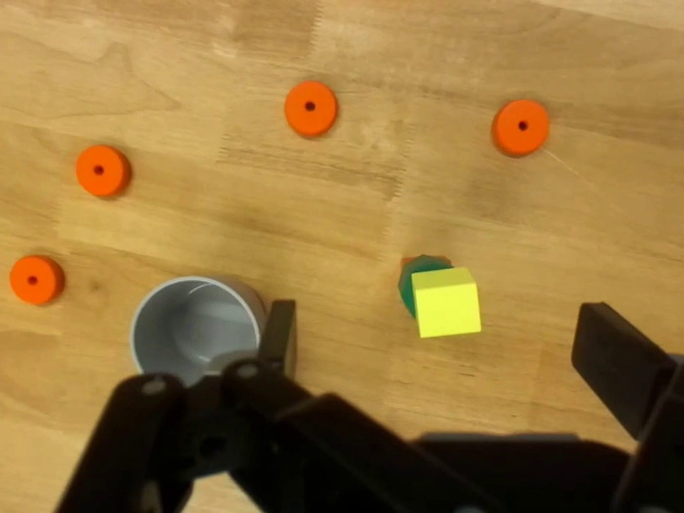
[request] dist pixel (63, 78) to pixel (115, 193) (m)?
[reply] 0.091 meters
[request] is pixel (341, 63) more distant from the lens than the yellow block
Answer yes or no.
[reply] yes
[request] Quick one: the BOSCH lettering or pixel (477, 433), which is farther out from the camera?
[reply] not in view
